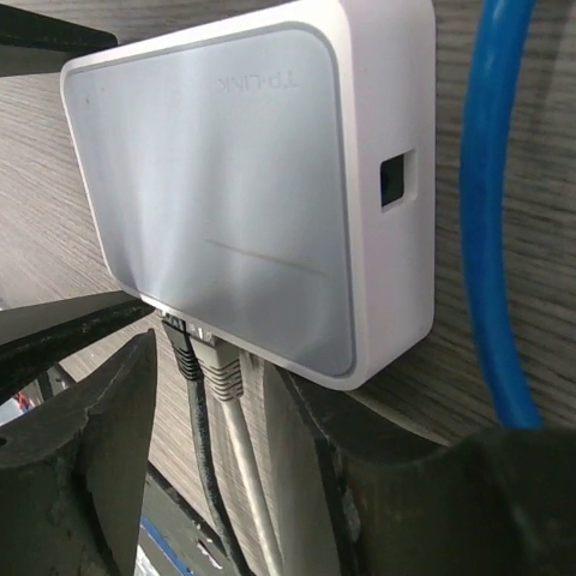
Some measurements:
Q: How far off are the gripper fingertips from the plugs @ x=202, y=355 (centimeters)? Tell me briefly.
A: Measured at the fingertips, my distance to the plugs @ x=202, y=355 is 1.3 centimeters.
